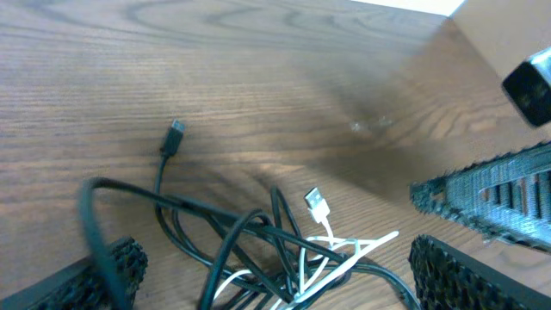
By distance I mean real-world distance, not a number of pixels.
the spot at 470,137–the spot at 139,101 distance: 531 mm
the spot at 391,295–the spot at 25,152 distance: 362 mm
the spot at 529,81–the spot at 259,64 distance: 290 mm
